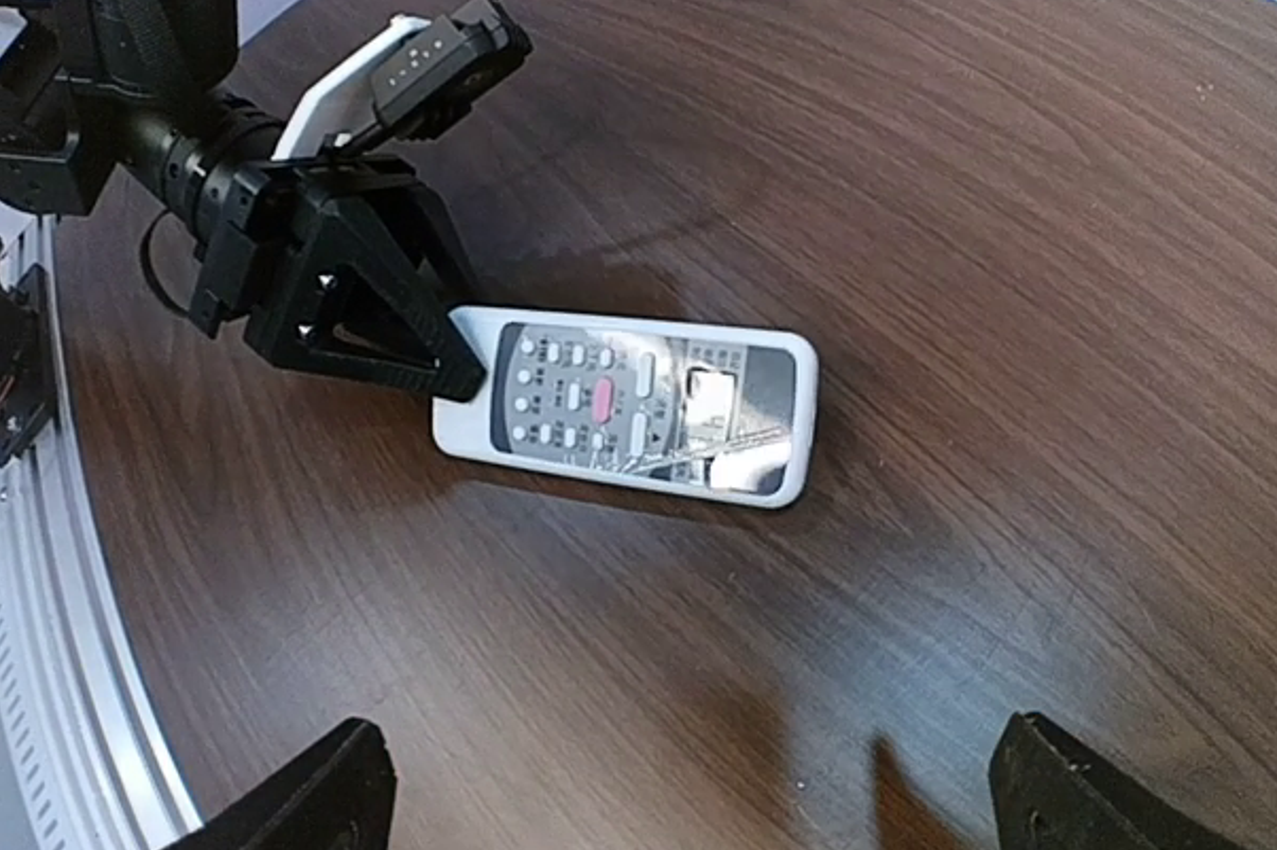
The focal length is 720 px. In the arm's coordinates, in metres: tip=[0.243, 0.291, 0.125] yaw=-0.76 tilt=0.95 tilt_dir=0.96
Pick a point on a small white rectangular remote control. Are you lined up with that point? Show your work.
Small white rectangular remote control: pixel (675, 408)
Spot straight below the gripper: (773, 767)
Offset right in the picture ≈ -0.023 m
Offset up in the picture ≈ 0.109 m
Picture right, in the arm's axes = (cos(yaw), sin(yaw)) = (cos(-0.76), sin(-0.76)) = (0.725, -0.689)
Picture up, in the arm's axes = (-sin(yaw), cos(yaw)) = (0.689, 0.725)
Move = offset right · picture right + offset up · picture up = -0.023 · (0.725, -0.689) + 0.109 · (0.689, 0.725) = (0.058, 0.095) m
New position = tip + move = (0.243, 0.291) + (0.058, 0.095) = (0.301, 0.386) m
Distance to move = √(0.058² + 0.095²) = 0.111 m
Lined up (within 0.02 m)? 0.111 ≥ 0.02, so no
